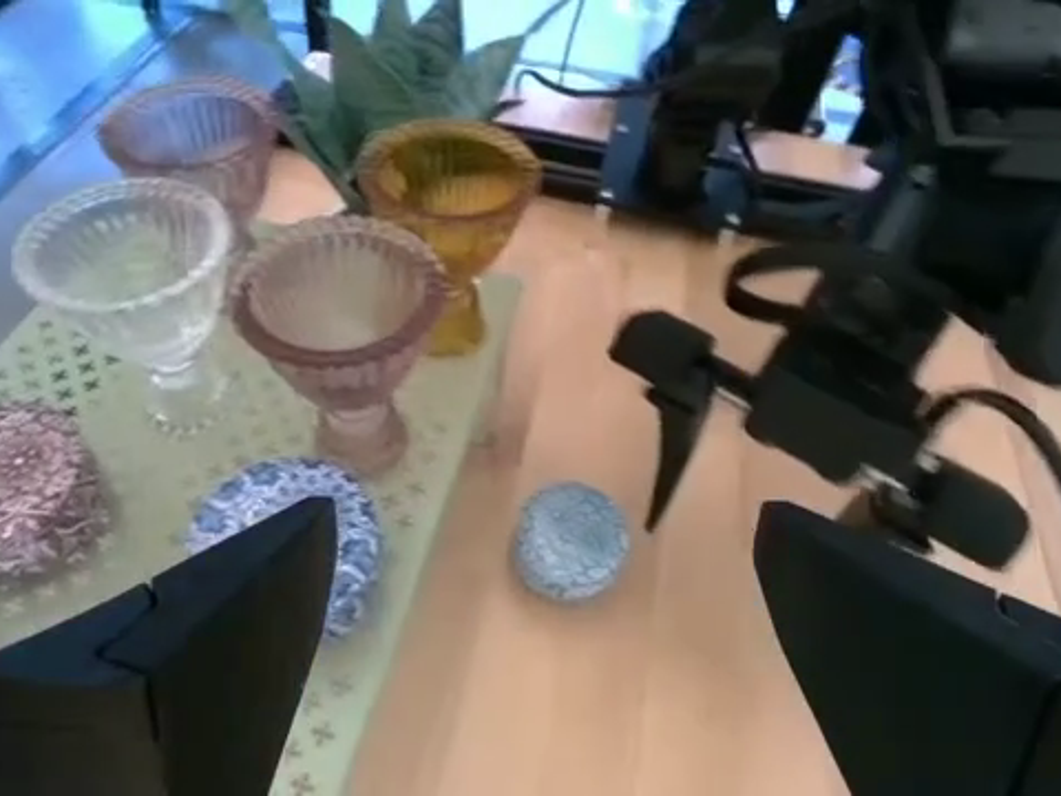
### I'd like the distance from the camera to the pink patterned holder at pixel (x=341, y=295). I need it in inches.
9.4 in

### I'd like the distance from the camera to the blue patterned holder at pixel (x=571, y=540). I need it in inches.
15.1 in

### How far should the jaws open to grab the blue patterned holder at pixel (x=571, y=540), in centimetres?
6.1 cm

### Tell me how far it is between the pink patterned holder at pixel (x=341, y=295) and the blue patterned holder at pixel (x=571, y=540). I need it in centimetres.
20.3 cm

